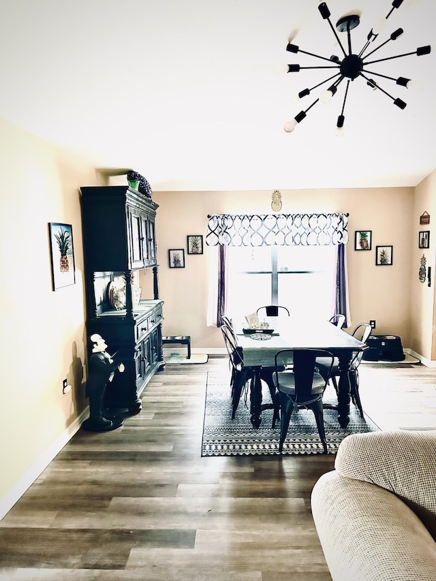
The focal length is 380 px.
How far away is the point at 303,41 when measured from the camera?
2.53 meters

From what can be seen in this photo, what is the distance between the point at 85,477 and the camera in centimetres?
280

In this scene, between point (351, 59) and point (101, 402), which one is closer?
point (351, 59)

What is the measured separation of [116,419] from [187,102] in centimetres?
294

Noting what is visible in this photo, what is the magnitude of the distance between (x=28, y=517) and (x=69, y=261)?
2010 millimetres

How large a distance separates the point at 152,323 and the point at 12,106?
9.25 feet

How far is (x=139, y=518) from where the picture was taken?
236 centimetres

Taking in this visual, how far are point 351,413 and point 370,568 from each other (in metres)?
3.01

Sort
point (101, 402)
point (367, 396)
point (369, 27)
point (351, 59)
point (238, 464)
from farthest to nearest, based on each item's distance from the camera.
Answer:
point (367, 396)
point (101, 402)
point (238, 464)
point (369, 27)
point (351, 59)

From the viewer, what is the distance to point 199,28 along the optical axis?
90.7 inches

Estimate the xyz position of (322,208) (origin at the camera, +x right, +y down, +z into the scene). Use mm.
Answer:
(1564, -1223, 5727)

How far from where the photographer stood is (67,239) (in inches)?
135

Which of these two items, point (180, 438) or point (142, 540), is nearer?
point (142, 540)

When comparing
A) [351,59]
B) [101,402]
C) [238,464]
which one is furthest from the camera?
[101,402]

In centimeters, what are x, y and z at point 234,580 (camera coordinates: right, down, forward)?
(8, 144, 189)

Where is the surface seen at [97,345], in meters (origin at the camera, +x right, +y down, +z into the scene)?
(-1.15, 0.53, 3.65)

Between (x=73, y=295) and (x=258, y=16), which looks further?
(x=73, y=295)

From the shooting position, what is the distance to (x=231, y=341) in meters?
3.63

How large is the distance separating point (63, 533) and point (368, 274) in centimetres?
506

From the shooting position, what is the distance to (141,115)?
3281 millimetres

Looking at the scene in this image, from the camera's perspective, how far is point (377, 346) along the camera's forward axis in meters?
5.47

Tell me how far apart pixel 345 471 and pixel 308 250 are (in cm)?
474

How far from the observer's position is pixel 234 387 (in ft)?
12.6
